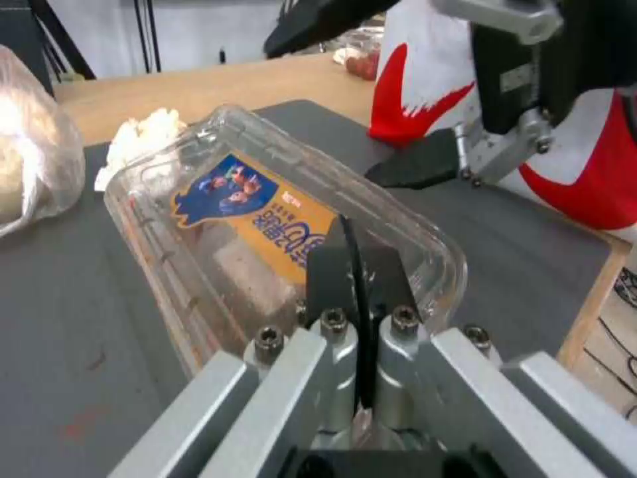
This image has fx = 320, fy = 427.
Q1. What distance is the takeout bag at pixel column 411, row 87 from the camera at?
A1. 319 mm

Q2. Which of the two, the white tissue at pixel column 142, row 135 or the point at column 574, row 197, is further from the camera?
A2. the white tissue at pixel column 142, row 135

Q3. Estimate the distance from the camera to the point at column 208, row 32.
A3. 2814 mm

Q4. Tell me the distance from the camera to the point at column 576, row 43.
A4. 117 mm

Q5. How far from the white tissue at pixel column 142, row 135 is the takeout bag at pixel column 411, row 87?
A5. 259 mm

